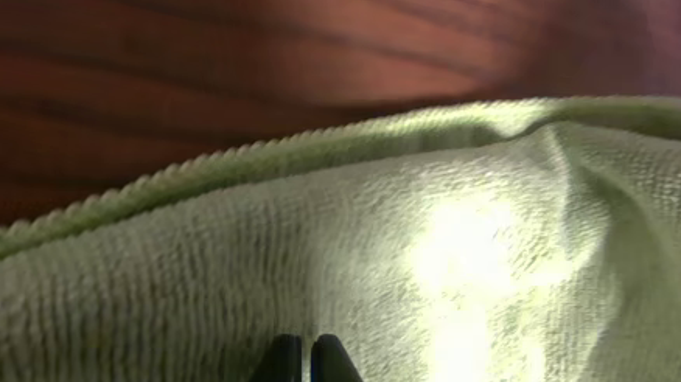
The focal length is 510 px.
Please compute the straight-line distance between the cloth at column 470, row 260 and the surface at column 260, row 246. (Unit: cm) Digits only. 6
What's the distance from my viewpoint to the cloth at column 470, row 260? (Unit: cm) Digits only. 12
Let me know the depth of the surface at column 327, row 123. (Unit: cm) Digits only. 11
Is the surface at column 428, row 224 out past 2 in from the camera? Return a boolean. True
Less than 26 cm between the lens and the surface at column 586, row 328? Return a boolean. True
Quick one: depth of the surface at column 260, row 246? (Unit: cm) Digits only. 9
